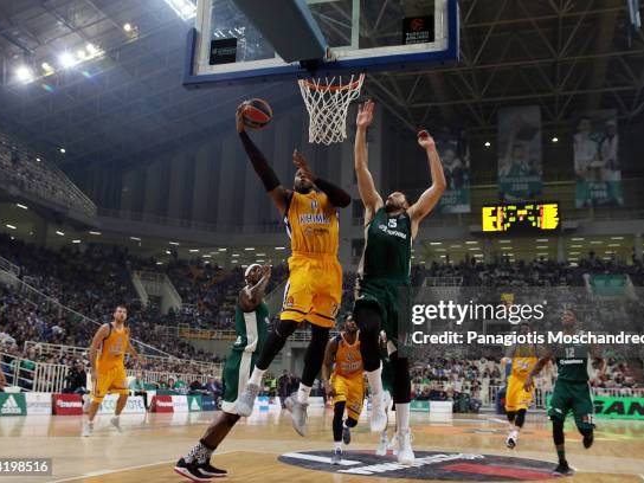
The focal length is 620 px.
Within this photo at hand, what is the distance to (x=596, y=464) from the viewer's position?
7902 mm

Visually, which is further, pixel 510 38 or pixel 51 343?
pixel 510 38

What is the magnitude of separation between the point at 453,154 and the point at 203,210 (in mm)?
17569

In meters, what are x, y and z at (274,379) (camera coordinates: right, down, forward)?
(-2.17, 6.25, 28.29)

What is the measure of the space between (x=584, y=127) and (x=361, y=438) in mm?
28053

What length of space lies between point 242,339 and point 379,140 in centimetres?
3265

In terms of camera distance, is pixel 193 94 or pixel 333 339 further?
pixel 193 94

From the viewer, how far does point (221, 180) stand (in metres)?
43.1

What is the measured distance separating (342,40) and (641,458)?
7.44 m

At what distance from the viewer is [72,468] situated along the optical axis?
19.5 feet

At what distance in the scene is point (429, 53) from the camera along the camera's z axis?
8.25m

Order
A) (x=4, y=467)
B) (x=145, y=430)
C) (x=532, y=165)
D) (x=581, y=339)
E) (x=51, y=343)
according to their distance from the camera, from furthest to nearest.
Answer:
1. (x=532, y=165)
2. (x=51, y=343)
3. (x=145, y=430)
4. (x=581, y=339)
5. (x=4, y=467)

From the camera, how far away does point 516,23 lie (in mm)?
28631

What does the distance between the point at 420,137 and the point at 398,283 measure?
1328mm

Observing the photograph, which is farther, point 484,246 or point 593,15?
point 484,246

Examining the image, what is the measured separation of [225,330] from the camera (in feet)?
113

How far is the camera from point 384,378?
1130cm

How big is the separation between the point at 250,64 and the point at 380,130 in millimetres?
30078

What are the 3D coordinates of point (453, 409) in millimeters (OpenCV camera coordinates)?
(5184, 6577, 24383)

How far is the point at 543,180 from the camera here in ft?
133

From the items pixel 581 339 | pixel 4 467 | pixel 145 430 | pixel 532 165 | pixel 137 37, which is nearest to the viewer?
pixel 4 467

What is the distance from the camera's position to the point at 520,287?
105 feet

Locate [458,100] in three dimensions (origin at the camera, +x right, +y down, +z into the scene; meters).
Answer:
(8.11, -8.38, 36.80)
